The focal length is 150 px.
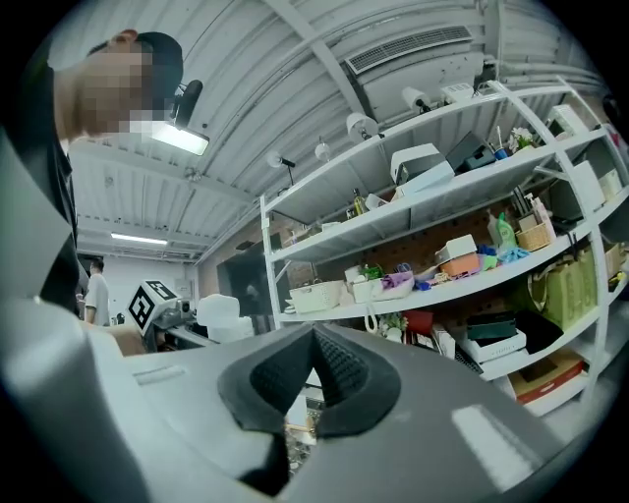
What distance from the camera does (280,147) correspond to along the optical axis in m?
1.605

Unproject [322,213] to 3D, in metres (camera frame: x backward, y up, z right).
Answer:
(-1.421, 0.370, 0.080)

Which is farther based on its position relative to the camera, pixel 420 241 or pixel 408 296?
pixel 420 241

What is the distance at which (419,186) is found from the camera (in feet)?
1.735

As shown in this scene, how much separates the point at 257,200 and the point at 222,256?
5.347 feet

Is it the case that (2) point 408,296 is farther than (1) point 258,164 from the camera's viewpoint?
No

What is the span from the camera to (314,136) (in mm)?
1536

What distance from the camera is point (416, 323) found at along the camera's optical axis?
26.43 inches

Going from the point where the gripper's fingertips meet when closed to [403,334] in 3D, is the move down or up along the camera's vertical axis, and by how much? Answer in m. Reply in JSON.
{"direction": "down", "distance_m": 0.380}

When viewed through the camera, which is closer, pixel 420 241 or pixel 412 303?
pixel 412 303

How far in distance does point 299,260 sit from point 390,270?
0.763m

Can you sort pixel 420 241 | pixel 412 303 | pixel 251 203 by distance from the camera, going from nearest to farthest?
pixel 412 303 < pixel 420 241 < pixel 251 203

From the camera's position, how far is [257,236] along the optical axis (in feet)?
7.320

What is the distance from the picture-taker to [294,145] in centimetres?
162.5

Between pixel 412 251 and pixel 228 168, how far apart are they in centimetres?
232.1

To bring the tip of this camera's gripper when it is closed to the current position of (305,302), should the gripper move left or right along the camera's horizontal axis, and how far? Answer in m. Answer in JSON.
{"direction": "left", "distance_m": 0.045}

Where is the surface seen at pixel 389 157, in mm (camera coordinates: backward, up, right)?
(-799, 602, 480)

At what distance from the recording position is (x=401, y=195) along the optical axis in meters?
0.650

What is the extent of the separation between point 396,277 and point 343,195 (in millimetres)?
805

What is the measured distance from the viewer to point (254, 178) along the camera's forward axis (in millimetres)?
1990

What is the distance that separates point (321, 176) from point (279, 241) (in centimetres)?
63.3

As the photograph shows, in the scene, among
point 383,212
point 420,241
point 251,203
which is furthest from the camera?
point 251,203

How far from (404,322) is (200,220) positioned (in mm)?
3551

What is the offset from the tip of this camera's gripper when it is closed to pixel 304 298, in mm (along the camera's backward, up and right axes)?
(-686, -204, -51)

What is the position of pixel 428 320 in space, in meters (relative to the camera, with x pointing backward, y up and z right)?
(-0.644, -0.375, 0.619)

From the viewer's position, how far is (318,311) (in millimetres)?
762

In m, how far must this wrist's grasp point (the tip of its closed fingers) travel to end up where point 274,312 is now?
0.962
